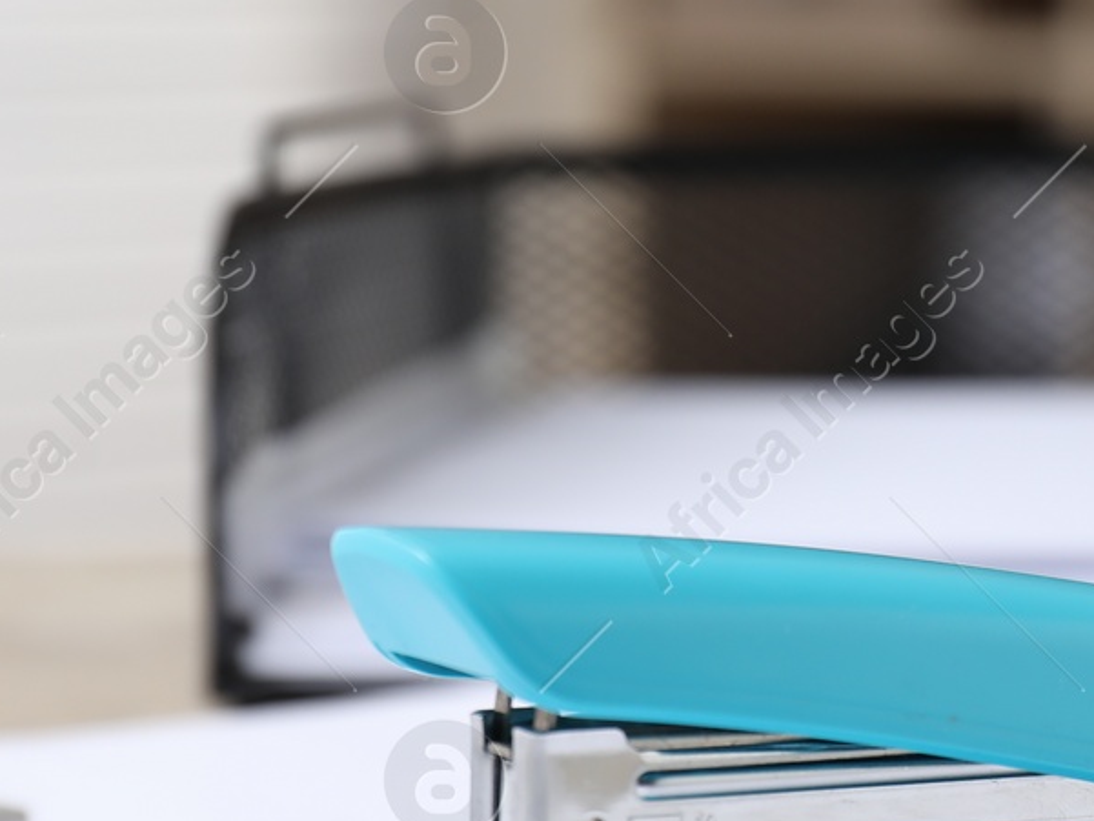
[request] Give the depth of the mesh tray handle relative to the camera.
1) 68.9 centimeters
2) 41.5 centimeters
[reply] 1
